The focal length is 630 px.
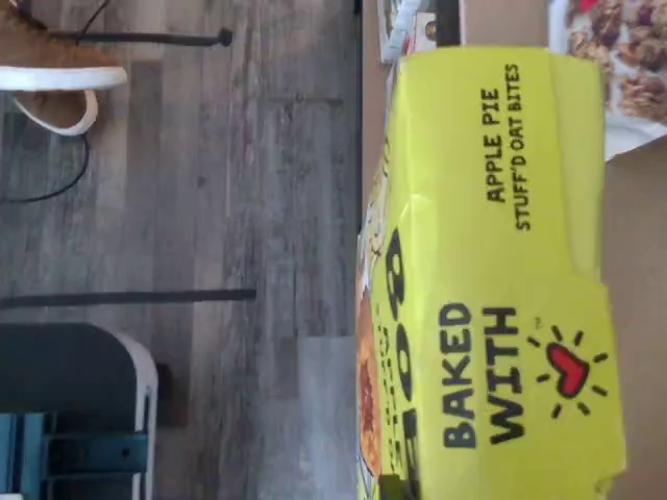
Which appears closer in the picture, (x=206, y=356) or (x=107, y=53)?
(x=206, y=356)

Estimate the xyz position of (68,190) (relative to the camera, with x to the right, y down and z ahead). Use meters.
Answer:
(-0.464, -0.121, 1.071)

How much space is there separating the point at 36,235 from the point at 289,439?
1.755 feet

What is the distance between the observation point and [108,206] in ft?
3.505

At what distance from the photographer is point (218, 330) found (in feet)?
3.394

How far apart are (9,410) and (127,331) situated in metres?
0.361

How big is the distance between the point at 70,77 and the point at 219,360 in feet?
1.593

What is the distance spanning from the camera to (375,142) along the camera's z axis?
1040 millimetres

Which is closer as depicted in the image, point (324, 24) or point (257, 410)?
point (257, 410)

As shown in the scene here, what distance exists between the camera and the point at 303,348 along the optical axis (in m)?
1.038

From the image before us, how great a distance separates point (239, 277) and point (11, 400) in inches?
17.36

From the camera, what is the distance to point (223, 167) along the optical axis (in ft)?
3.595

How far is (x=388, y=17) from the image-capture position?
0.993 metres

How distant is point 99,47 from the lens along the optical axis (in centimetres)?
113.3

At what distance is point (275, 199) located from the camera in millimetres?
1089

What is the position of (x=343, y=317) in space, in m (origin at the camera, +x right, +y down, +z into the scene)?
(0.002, 0.094, 1.054)

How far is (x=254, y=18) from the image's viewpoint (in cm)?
116.3

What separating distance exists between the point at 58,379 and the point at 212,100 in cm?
61.1

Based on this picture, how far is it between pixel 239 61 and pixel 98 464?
75.6cm

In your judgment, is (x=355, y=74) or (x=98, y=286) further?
(x=355, y=74)

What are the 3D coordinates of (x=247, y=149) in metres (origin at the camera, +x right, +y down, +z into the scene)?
(-0.167, -0.197, 1.105)
